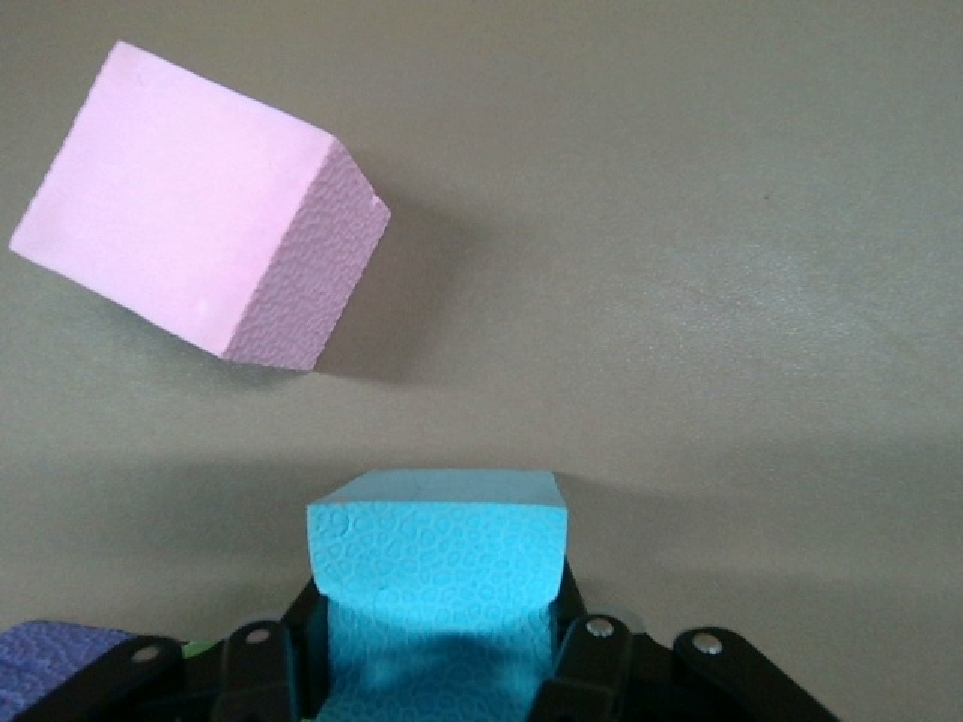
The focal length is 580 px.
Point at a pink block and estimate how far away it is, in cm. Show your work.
Pixel: (196, 203)
Edge pixels: (153, 321), (263, 106)
Apparent size = sqrt((263 - 153)^2 + (321 - 106)^2) = 242 px
Real size: about 5.8 cm
Depth = focal length * real size / apparent size = 580 * 5.8 / 242 = 13.9 cm
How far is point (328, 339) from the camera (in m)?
0.19
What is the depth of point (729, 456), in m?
0.18
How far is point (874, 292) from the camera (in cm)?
18.1
